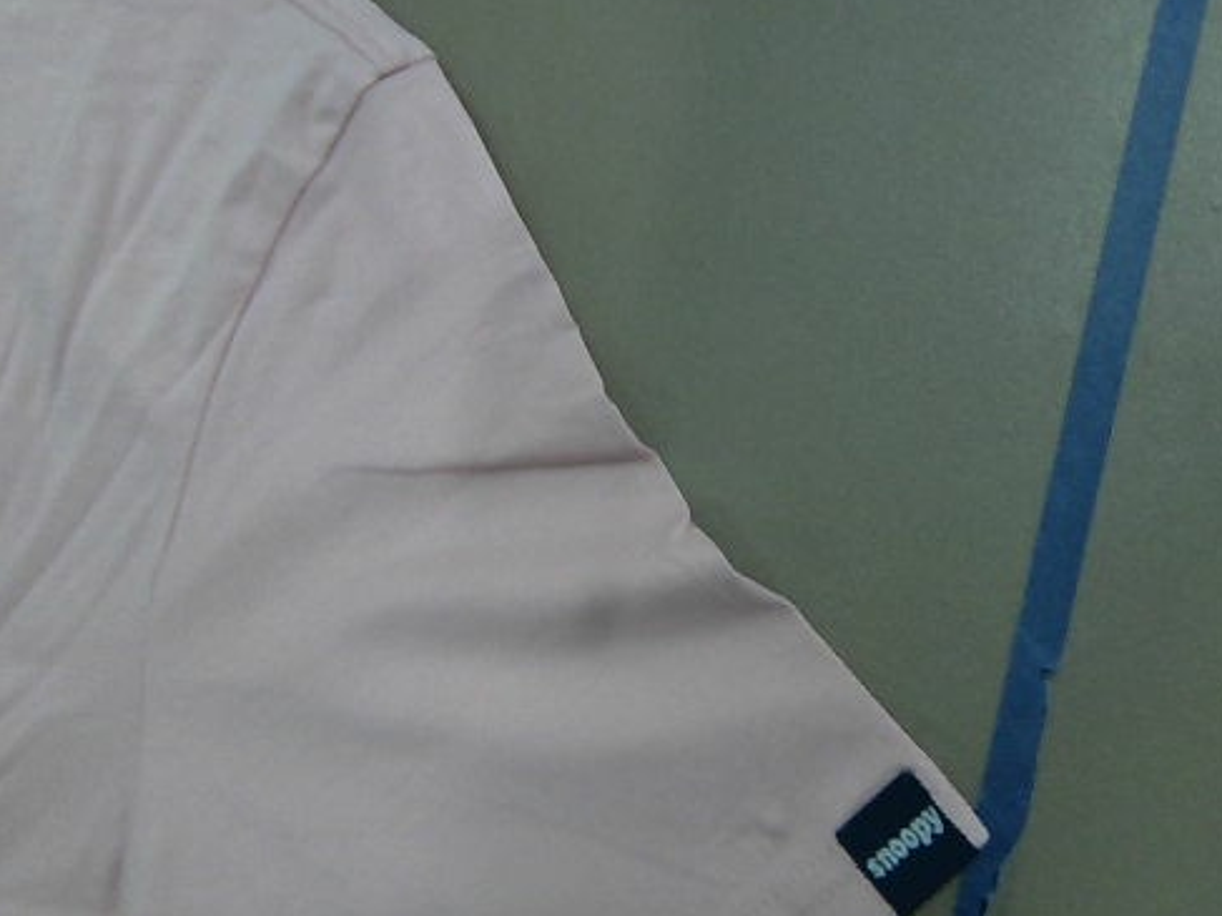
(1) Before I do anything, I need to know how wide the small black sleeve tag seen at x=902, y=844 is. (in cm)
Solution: 1.9 centimetres.
